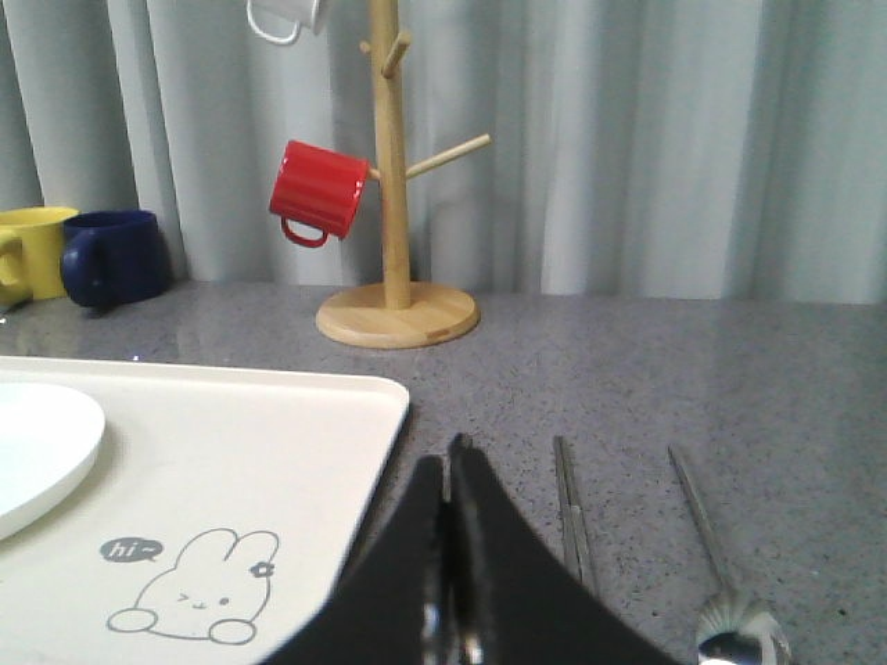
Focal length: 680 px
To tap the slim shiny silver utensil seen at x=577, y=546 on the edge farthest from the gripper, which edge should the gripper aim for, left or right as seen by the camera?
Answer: right
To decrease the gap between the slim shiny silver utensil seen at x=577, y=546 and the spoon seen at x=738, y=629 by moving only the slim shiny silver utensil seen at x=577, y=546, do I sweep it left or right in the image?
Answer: right
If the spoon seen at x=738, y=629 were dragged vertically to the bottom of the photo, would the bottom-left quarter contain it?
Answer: no
